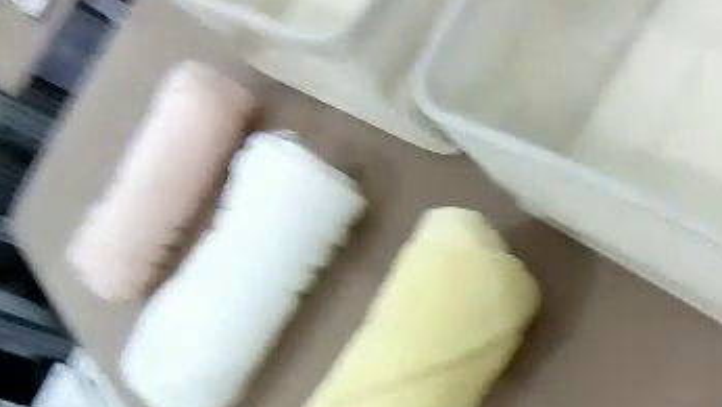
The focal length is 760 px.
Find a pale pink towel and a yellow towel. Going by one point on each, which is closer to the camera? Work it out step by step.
Pale pink towel: pixel (170, 170), depth ≈ 59.1 cm
Yellow towel: pixel (453, 307), depth ≈ 36.8 cm
Comparison: 36.8 < 59.1
Closer to the camera: yellow towel
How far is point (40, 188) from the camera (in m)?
0.869
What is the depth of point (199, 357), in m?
0.498
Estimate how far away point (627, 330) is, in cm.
37.0
